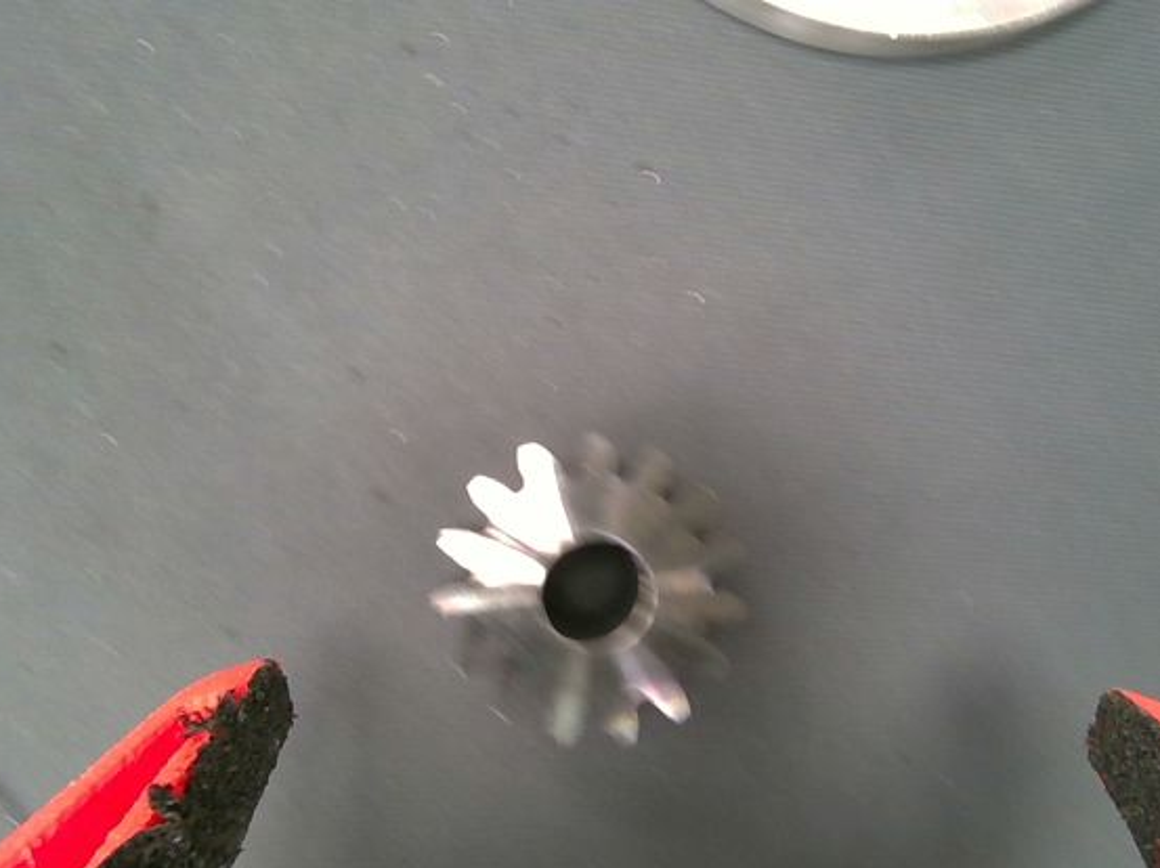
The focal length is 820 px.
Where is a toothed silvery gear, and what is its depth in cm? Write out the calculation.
Position in the image: (592, 565)
Edges: (468, 489), (703, 668)
Span in pixels = sqrt((703 - 468)^2 + (668 - 489)^2) = 295 px
Real span: about 3.8 cm
Distance from the camera = focal length * real span / span in pixels = 820 * 3.8 / 295 = 10.6 cm
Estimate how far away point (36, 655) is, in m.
0.117
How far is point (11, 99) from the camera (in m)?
0.116
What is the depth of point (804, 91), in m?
0.129
